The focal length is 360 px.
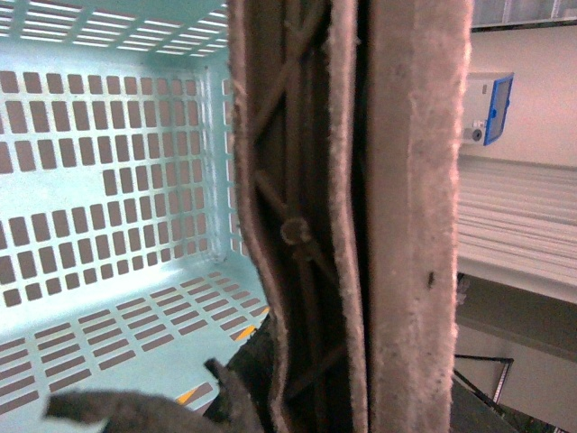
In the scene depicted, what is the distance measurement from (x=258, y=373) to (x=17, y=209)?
271 millimetres

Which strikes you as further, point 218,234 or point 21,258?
point 218,234

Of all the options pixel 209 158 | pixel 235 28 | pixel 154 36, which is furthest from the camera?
pixel 209 158

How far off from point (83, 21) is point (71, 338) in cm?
22.9

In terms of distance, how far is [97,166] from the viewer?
0.293m

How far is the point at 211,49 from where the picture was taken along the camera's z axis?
0.972ft

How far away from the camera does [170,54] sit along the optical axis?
0.987 feet

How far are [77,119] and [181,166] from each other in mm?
92

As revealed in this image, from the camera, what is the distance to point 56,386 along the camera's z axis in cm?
23.9

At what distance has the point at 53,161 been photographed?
273 millimetres

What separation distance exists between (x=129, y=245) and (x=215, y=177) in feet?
0.338

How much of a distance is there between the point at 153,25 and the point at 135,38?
0.030 meters

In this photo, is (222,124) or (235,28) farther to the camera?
(222,124)

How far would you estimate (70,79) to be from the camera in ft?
0.867

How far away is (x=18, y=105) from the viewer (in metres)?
0.251

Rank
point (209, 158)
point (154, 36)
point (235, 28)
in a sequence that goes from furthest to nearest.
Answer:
1. point (209, 158)
2. point (154, 36)
3. point (235, 28)

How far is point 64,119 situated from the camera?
27.0cm

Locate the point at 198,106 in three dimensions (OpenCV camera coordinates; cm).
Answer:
(-8.2, -10.6, 33.0)

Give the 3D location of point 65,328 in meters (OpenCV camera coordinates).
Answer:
(-0.183, 0.088, 0.293)

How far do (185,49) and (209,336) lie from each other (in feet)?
0.768

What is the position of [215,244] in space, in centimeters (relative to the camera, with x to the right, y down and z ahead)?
(-7.6, 2.4, 38.0)

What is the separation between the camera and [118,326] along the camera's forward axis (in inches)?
11.73
